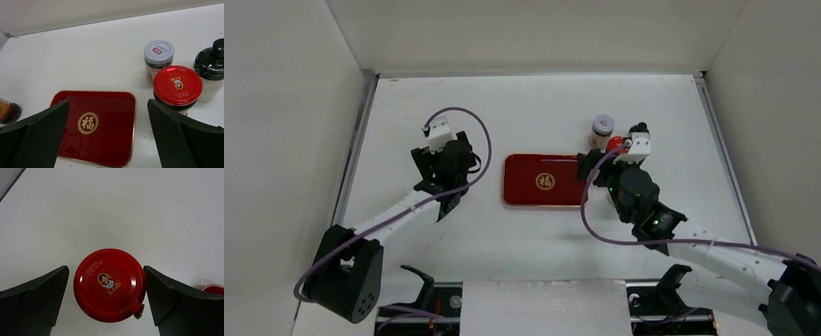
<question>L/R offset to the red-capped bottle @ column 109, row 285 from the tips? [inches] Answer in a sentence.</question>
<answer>The sideways correction needed to align the end effector with the red-capped bottle @ column 109, row 285 is 0.2 in to the right.</answer>
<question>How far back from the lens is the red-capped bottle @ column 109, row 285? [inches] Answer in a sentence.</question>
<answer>The estimated depth of the red-capped bottle @ column 109, row 285 from the camera is 4.5 in.</answer>
